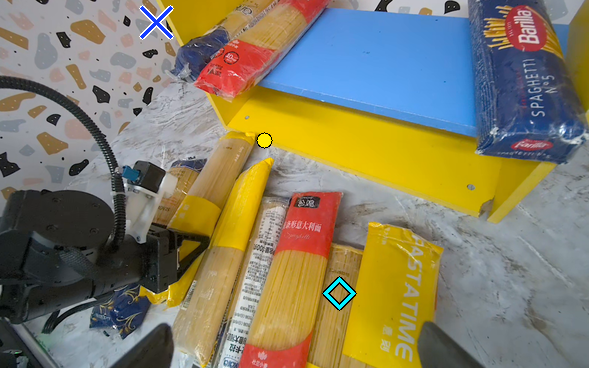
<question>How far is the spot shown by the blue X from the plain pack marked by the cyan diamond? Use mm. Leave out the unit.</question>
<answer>792</answer>
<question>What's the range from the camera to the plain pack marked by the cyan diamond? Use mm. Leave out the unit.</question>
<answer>300</answer>
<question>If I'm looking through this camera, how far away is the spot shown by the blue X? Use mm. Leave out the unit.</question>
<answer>697</answer>
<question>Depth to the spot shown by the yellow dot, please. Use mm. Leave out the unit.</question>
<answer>501</answer>
